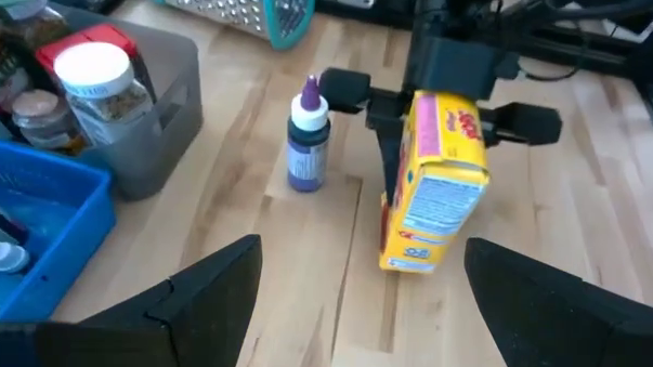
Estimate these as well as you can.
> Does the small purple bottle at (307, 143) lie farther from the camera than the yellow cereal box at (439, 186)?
yes
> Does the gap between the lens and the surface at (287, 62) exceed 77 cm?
no
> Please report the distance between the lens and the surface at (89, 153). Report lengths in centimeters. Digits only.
25.2
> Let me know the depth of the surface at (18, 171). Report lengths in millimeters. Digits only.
278
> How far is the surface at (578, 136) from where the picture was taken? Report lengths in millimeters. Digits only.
418
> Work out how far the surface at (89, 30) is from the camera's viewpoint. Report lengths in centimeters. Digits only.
30.1
